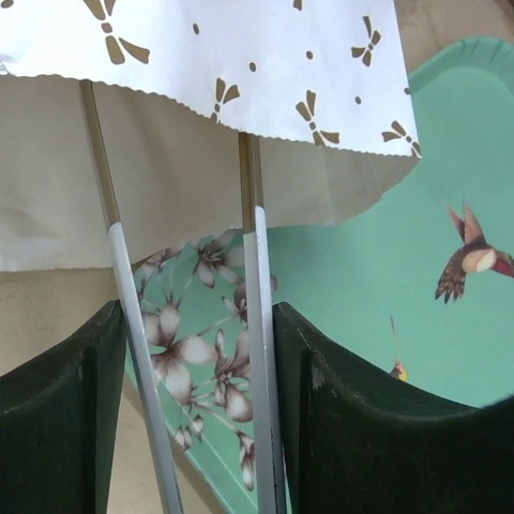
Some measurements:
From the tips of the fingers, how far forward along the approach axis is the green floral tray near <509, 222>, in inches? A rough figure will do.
Close to 5 inches.

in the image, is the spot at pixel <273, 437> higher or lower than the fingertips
The spot at pixel <273, 437> is lower in the image.

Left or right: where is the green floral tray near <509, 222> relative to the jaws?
Right, no doubt.

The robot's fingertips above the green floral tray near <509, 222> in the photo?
No.

